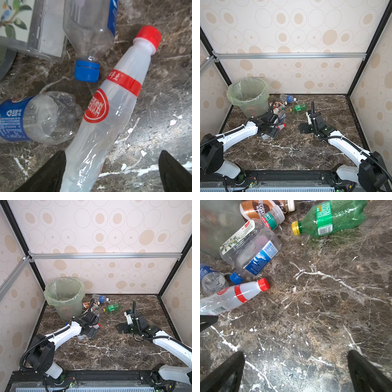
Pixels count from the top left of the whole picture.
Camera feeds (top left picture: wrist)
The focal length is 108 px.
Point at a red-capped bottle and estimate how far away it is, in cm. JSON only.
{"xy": [109, 108], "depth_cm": 11.2}
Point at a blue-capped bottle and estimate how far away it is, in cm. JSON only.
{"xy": [89, 33], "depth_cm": 10.9}
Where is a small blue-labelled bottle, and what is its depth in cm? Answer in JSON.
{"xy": [26, 118], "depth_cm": 11.8}
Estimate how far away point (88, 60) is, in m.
0.126
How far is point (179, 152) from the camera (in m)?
0.162
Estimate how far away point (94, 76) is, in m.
0.130
